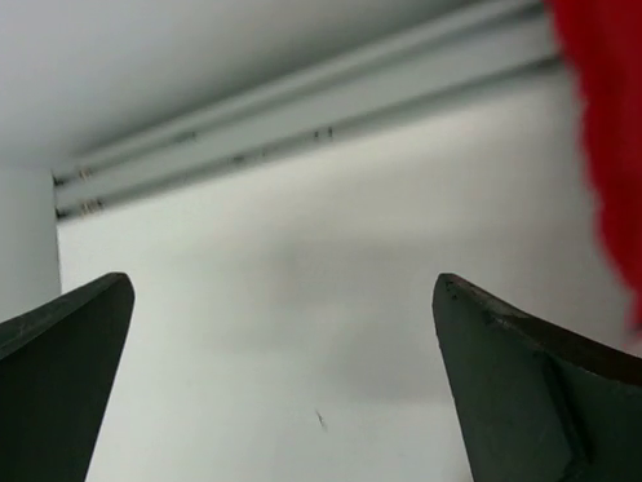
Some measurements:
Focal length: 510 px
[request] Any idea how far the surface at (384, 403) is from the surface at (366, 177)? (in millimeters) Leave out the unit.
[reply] 121
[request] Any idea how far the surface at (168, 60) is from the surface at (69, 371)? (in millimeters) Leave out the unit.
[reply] 248
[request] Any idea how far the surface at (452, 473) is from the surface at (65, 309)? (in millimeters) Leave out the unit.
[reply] 210
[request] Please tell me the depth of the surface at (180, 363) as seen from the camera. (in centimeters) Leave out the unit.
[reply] 34.6
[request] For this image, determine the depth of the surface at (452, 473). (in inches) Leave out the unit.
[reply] 9.9
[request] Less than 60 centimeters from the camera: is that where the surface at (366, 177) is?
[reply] yes
